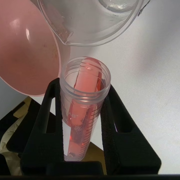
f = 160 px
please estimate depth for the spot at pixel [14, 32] Depth: 252 millimeters.
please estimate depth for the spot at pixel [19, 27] Depth: 248 millimeters.
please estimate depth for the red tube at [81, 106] Depth: 104 millimeters.
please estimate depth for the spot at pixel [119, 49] Depth: 236 millimeters.
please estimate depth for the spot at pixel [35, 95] Depth: 237 millimeters.
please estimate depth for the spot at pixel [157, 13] Depth: 196 millimeters.
